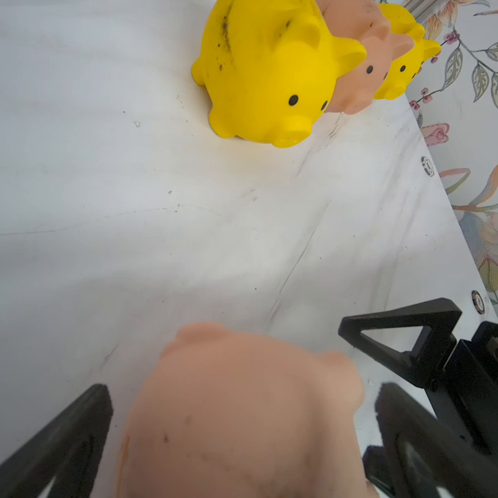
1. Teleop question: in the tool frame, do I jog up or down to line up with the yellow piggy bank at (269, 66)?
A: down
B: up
B
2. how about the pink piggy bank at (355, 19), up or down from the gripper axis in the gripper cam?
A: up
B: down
A
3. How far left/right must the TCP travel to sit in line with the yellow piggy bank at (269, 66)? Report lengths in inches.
Right 0.6 inches.
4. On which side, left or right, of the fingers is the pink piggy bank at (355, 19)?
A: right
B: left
A
